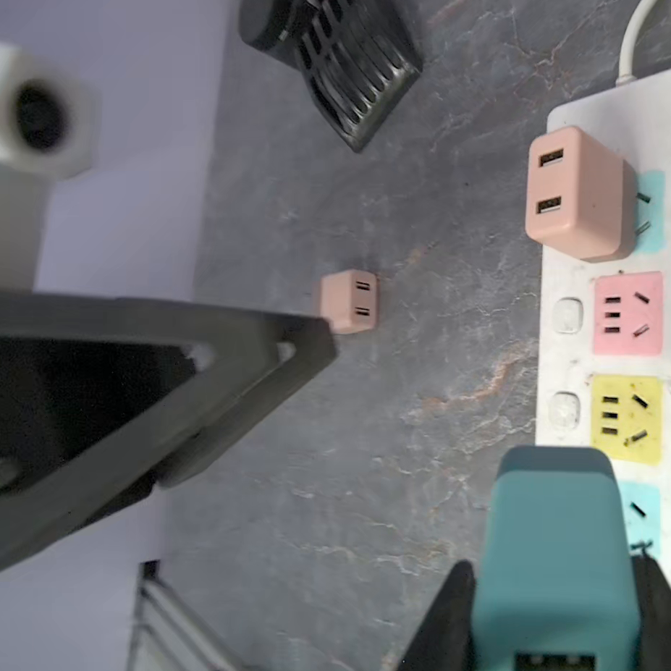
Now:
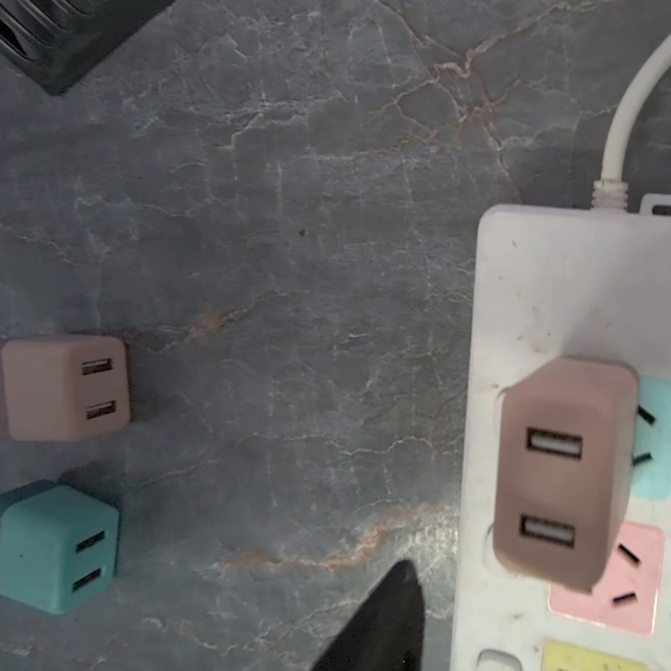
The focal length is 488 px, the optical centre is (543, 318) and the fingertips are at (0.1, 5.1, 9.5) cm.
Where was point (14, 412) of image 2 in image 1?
[324, 313]
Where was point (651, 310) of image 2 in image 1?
[641, 131]
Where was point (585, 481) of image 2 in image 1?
[565, 170]
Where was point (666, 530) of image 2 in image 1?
[663, 272]
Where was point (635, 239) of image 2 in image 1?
[628, 91]
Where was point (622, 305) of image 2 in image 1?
[624, 133]
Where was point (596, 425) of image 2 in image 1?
[571, 140]
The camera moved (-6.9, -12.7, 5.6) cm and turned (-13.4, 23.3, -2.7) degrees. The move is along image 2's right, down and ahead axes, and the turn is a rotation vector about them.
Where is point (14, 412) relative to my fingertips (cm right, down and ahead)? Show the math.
Match in image 1: (324, 313)
Lens distortion: small
With the camera's turn undone = (324, 313) rotated by (13.4, -23.3, 2.7) degrees = (-4, 151)
Disparity in y = 151 - 412 = -261 px
Pixels from centre = 151 - 318 = -167 px
Depth = (focal length * move down - pixels from centre * move ahead) / disparity = (488 * (-12.7) - (-167) * 5.6) / (-261) = (-6197.6 - (-935.2)) / (-261) = -5262.4 / (-261) = 20.2 cm
Right of the camera ≈ -22.0 cm
Down from the camera ≈ 3.7 cm
From the fingertips = (right, down, depth) - fingertips = (-22.0, 3.7, 20.2) - (0.1, 5.1, 9.5) = (-22.1, -1.4, 10.7) cm
If I closed now, would that point be between the fingertips? no
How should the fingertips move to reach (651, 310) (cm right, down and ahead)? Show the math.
Match in image 1: (641, 131)
Lens distortion: small
With the camera's turn undone = (641, 131) rotated by (13.4, -23.3, 2.7) degrees = (451, -15)
Disparity in y = -15 - 310 = -325 px
Pixels from centre = -15 - 318 = -333 px
Depth = (focal length * move down - pixels from centre * move ahead) / disparity = (488 * (-12.7) - (-333) * 5.6) / (-325) = (-6197.6 - (-1864.8)) / (-325) = -4332.8 / (-325) = 13.3 cm
Right of the camera = (x - centre x) * depth / focal length = (651 - 543) * 13.3 / 488 = 2.9 cm
Down from the camera = (y - centre y) * depth / focal length = (310 - 318) * 13.3 / 488 = -0.2 cm
From the fingertips = (right, down, depth) - fingertips = (2.9, -0.2, 13.3) - (0.1, 5.1, 9.5) = (2.8, -5.3, 3.8) cm
If I closed now, would that point be between the fingertips? no
